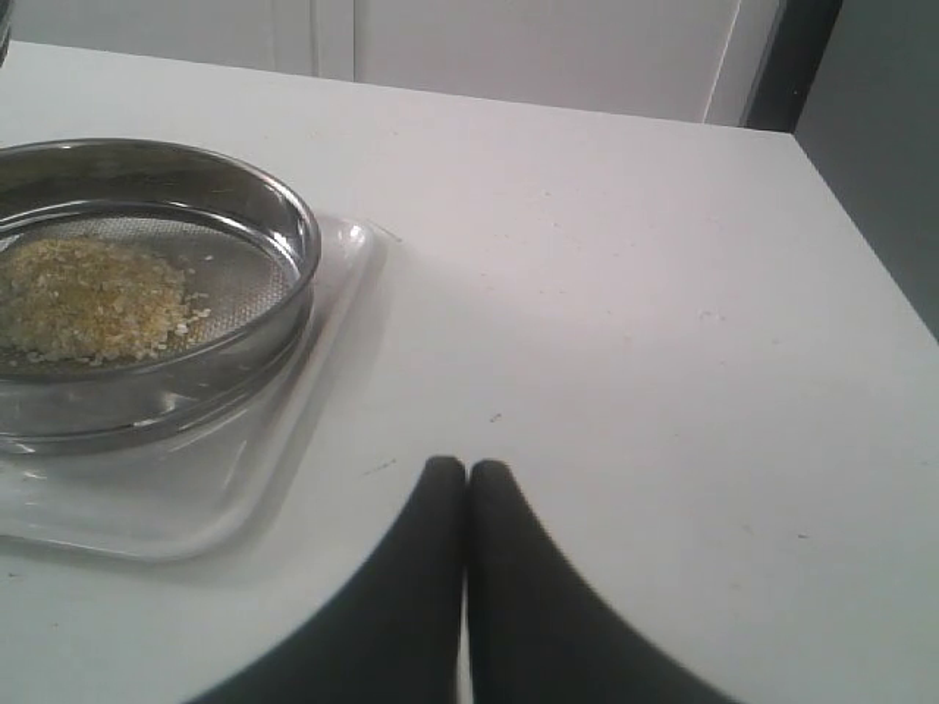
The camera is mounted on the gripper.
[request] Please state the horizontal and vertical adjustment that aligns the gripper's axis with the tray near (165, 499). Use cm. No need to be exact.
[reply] left 12, down 10
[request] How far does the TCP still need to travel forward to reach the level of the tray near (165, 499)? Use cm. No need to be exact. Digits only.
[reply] 15
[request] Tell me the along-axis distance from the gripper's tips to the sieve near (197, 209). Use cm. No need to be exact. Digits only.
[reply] 33
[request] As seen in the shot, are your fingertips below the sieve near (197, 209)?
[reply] yes
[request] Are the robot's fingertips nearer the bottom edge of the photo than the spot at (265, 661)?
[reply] no
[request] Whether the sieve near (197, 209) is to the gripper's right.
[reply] no
